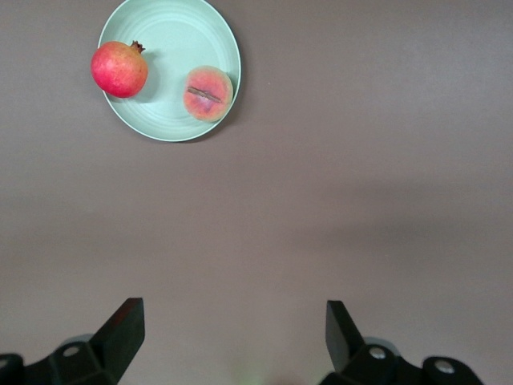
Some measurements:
Relative to the camera, where is the pomegranate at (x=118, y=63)? Axes are x right, y down, z forward; units are cm.
(-19.8, -18.4, 43.5)
Using a camera-centered coordinate system with x right, y down, z forward, where is the peach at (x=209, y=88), in cm?
(-7.2, -15.4, 45.4)
